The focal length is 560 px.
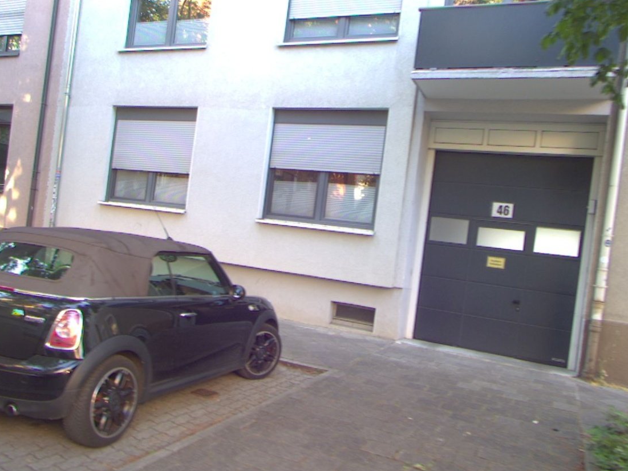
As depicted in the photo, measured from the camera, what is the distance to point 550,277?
8520 mm

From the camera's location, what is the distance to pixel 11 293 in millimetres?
3794

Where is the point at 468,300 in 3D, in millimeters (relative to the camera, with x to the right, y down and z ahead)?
(2465, 1010, 9033)

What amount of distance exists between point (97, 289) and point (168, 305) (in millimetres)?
723

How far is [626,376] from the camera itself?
740 cm

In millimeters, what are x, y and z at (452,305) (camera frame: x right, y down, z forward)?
(2221, 1087, 9060)

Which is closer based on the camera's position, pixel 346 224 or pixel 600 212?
pixel 600 212

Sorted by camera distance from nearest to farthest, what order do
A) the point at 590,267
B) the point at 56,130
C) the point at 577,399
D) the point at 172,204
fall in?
the point at 577,399, the point at 590,267, the point at 172,204, the point at 56,130

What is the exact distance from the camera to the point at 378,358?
7.48 m

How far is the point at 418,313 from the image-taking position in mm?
9275

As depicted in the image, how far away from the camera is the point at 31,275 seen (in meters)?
3.95

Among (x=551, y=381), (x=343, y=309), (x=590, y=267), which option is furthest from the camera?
(x=343, y=309)

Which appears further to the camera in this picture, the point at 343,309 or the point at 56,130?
the point at 56,130

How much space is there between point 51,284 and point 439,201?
6.75 meters

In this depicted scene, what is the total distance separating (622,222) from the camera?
7615 millimetres

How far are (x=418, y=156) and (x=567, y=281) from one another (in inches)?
113

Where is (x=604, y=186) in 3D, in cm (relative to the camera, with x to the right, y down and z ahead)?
(395, -64, 776)

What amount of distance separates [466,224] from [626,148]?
2.46 meters

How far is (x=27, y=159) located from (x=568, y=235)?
10938 mm

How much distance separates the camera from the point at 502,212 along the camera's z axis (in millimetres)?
8868

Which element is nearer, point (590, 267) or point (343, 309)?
point (590, 267)

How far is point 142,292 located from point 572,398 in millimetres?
5081

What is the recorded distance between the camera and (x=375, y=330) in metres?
8.99
